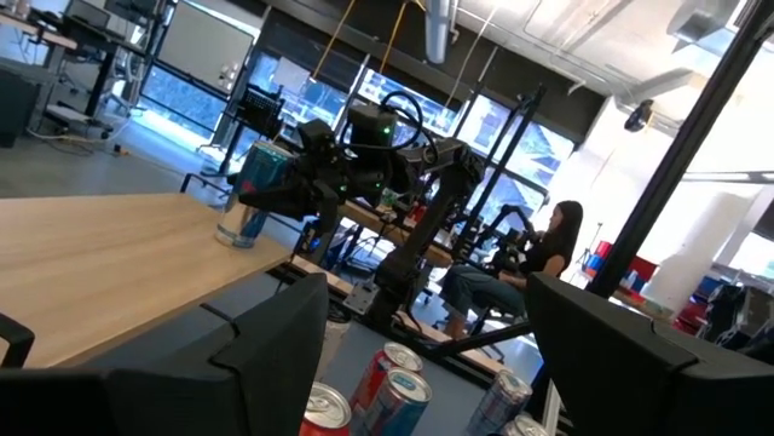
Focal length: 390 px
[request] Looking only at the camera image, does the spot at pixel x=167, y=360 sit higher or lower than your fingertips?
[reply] The spot at pixel x=167, y=360 is lower in the camera image.
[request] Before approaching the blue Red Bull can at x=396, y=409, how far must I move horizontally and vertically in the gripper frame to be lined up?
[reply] Move the gripper 6mm to the left and 263mm down.
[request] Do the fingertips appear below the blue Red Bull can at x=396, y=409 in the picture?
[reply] No.
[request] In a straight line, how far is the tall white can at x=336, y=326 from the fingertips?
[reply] Approximately 336mm.
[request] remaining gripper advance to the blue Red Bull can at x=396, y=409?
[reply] It's 214mm.
